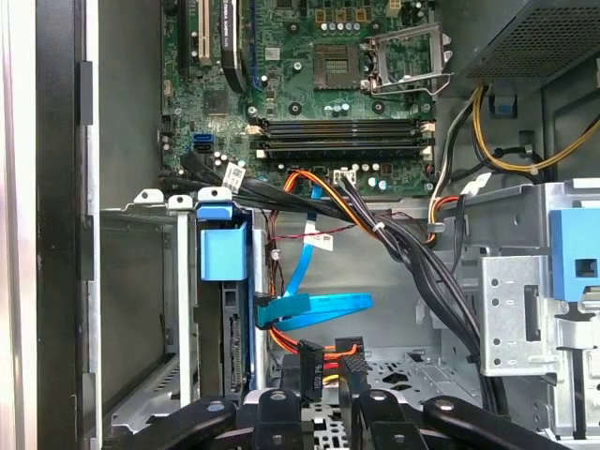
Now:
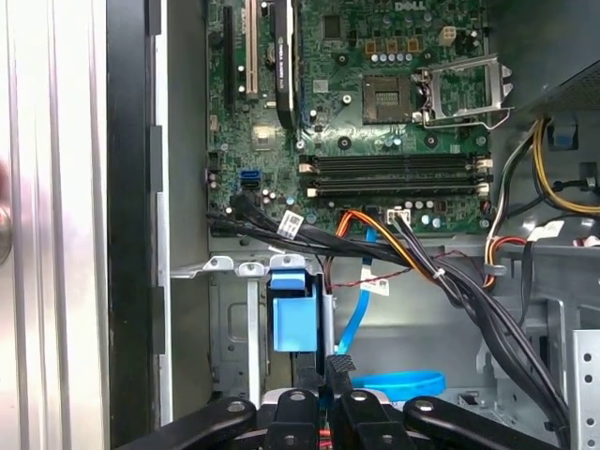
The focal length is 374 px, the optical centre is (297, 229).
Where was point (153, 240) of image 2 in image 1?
[82, 170]
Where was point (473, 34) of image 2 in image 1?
[418, 5]
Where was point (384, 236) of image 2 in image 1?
[328, 193]
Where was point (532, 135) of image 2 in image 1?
[472, 102]
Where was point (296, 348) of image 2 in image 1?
[223, 277]
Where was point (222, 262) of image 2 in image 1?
[153, 195]
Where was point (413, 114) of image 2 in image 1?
[362, 82]
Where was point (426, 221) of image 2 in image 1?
[372, 184]
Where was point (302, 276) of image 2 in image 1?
[229, 208]
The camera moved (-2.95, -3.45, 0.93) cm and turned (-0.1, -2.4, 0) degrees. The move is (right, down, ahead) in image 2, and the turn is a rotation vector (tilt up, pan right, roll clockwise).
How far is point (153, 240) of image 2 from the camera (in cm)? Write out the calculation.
Match in image 1: (82, 170)
Lens distortion: small
With the camera's turn undone = (82, 170) rotated by (0.1, 2.4, 0) degrees = (102, 171)
Disparity in y = 171 - 240 = -69 px
Pixels from centre = 171 - 229 = -58 px
Depth = (focal length × move down - pixels from centre × move ahead) / disparity = (374 × (-3.45) - (-58) × 0.93) / (-69) = (-1290.3 - (-53.94)) / (-69) = -1236.36 / (-69) = 17.9 cm
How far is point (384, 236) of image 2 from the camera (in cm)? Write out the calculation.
Match in image 1: (328, 193)
Lens distortion: small
With the camera's turn undone = (328, 193) rotated by (0.1, 2.4, 0) degrees = (344, 192)
Disparity in y = 192 - 236 = -44 px
Pixels from centre = 192 - 229 = -37 px
Depth = (focal length × move down - pixels from centre × move ahead) / disparity = (374 × (-3.45) - (-37) × 0.93) / (-44) = (-1290.3 - (-34.41)) / (-44) = -1255.89 / (-44) = 28.5 cm
